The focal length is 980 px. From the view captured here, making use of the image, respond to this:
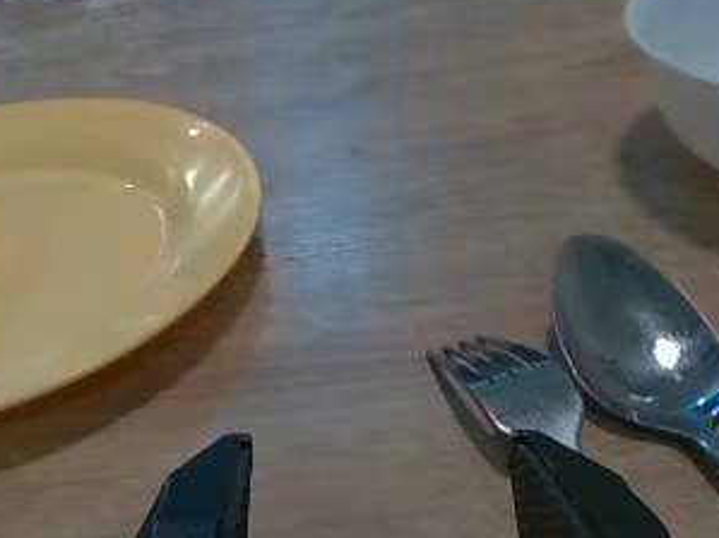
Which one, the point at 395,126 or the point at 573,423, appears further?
the point at 395,126

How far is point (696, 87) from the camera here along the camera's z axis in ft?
0.987

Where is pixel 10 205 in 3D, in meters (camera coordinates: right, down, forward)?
(-0.120, -0.022, 0.335)

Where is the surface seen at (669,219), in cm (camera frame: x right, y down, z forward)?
(9.2, -1.4, 30.5)

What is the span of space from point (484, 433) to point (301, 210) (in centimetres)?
12.1

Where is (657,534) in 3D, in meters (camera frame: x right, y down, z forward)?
(0.025, 0.023, 0.085)

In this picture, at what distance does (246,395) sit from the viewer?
0.249 m

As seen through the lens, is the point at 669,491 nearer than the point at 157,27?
Yes

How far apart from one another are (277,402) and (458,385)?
1.78 inches

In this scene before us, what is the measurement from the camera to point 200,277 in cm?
26.7

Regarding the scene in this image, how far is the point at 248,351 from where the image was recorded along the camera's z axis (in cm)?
26.4

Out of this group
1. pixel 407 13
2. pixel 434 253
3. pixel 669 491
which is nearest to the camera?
pixel 669 491

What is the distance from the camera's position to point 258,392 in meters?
0.250

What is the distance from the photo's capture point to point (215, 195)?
0.305m

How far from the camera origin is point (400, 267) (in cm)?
29.5

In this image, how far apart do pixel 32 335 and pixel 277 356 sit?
0.070m

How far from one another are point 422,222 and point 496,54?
5.63 inches

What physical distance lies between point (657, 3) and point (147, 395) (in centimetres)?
22.6

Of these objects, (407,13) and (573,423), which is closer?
(573,423)

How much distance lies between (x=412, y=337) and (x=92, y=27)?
32.8 cm

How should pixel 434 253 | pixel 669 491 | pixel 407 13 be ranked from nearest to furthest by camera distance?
pixel 669 491 < pixel 434 253 < pixel 407 13

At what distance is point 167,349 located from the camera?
0.879 ft

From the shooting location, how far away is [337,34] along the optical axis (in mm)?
468
